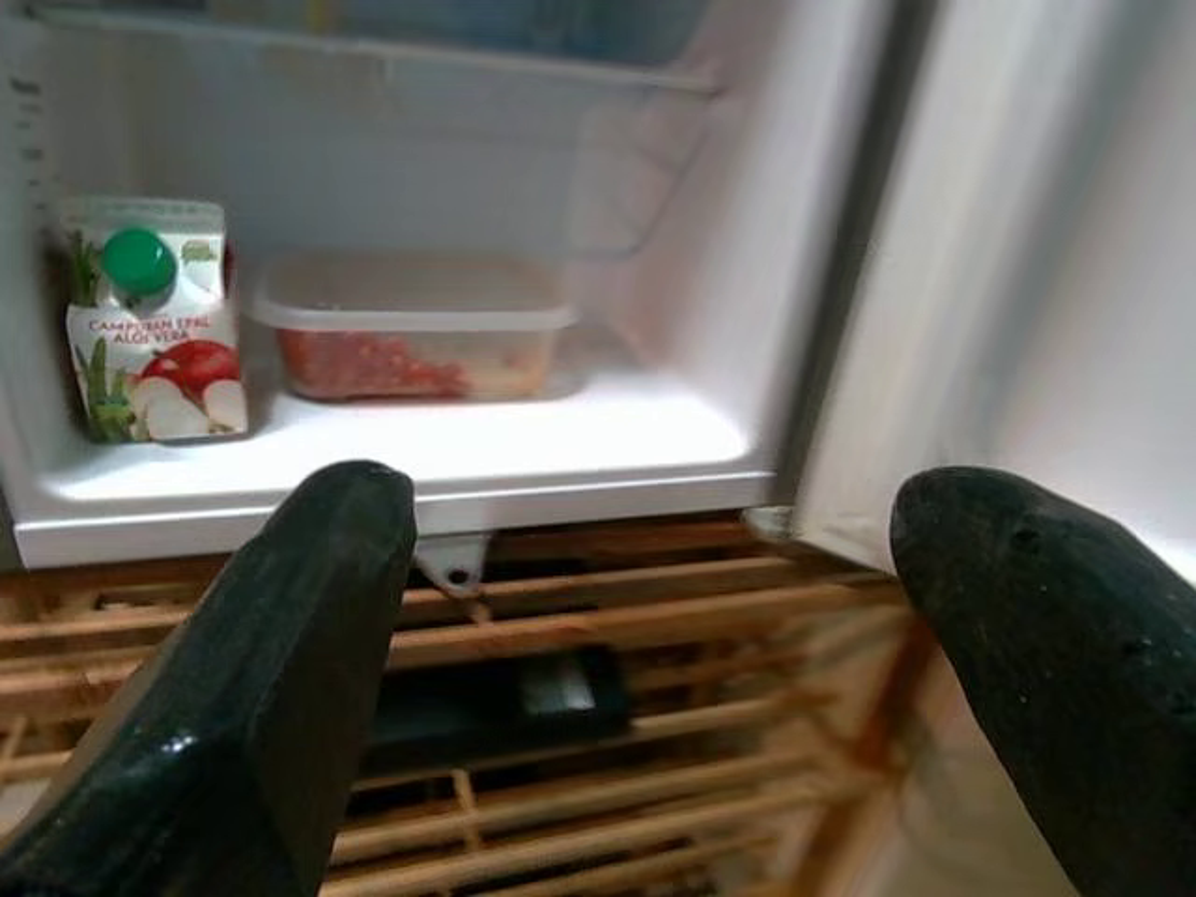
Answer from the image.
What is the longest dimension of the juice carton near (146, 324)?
11.1cm
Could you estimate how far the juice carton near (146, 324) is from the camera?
32.8cm
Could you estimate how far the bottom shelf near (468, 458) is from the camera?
39.1cm
